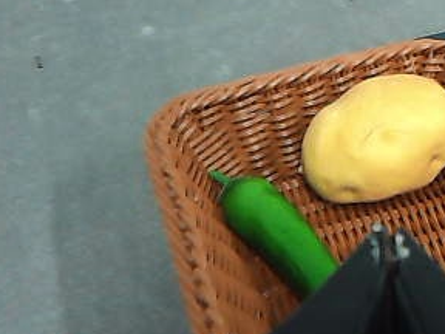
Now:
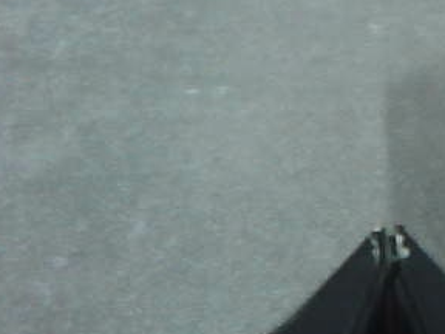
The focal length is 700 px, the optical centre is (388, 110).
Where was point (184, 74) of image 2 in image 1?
out of view
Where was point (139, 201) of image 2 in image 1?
out of view
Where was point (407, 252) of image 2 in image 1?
on the gripper
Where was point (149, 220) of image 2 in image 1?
out of view
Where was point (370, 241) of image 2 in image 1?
on the gripper
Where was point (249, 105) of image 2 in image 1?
out of view
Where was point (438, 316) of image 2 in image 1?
on the gripper
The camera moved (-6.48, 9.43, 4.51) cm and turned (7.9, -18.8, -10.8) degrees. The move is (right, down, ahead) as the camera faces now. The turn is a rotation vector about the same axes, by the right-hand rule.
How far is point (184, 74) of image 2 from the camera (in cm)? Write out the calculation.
In image 1: out of view, so can't triangulate
Depth ~ 41.4 cm
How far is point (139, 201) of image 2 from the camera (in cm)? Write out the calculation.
In image 1: out of view, so can't triangulate
Depth ~ 32.1 cm
